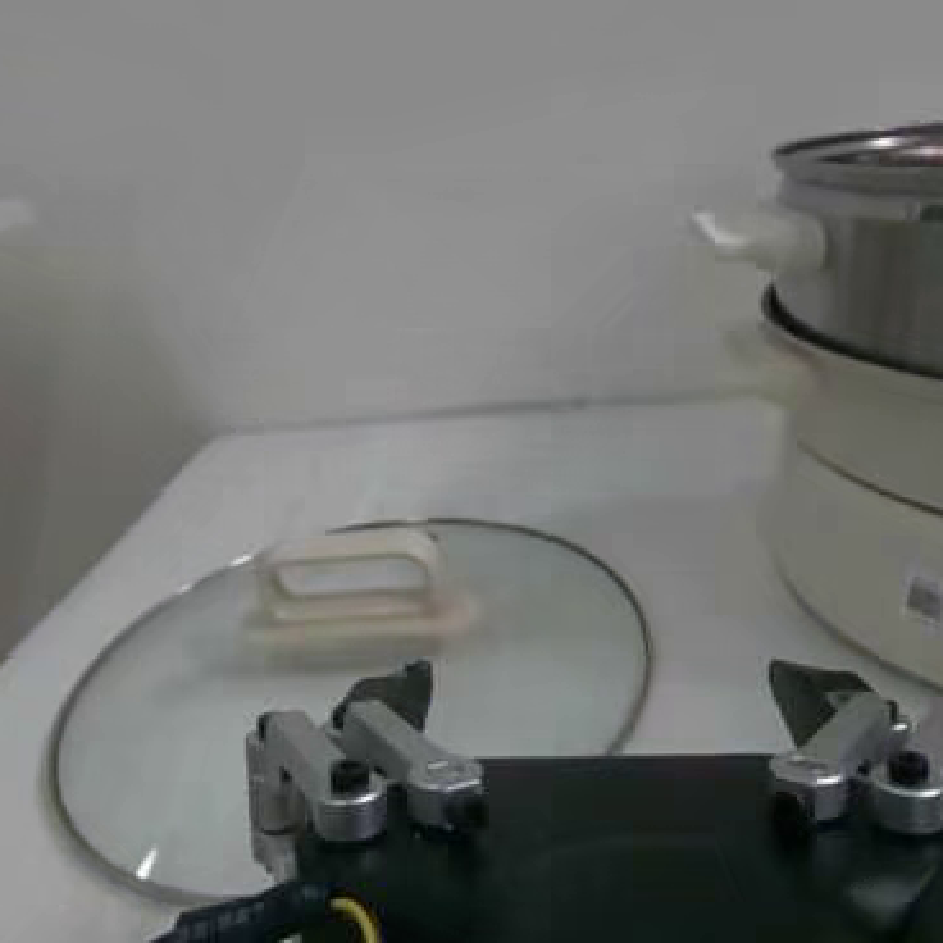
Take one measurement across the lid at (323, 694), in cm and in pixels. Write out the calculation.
True size ≈ 28.5 cm
Edge pixels: (55, 801), (617, 579)
Apparent size = √((617 - 55)² + (801 - 579)²) = 604 px
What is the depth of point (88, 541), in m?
0.772
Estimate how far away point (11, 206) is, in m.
0.562
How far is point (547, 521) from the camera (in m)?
0.548
